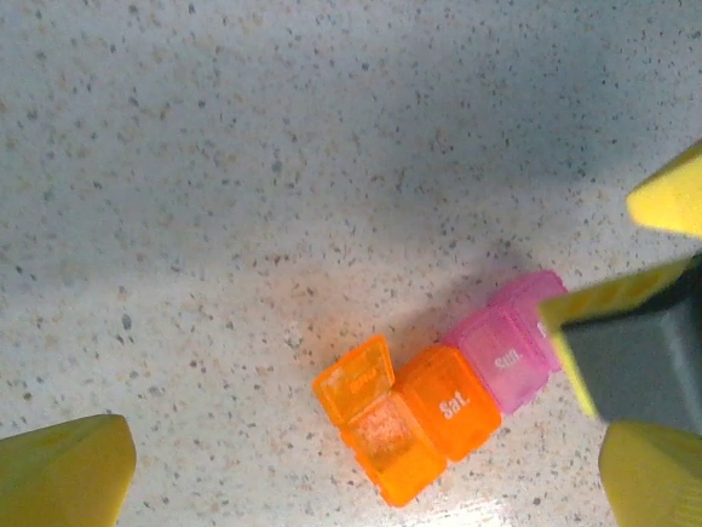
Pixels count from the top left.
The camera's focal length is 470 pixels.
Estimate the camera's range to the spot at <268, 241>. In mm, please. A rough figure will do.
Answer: About 196 millimetres
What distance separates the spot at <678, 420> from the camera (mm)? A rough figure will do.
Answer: About 117 millimetres
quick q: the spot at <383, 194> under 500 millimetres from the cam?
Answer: Yep
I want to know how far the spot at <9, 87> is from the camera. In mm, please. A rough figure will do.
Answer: About 177 millimetres
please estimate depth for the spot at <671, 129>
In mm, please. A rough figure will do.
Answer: About 256 millimetres
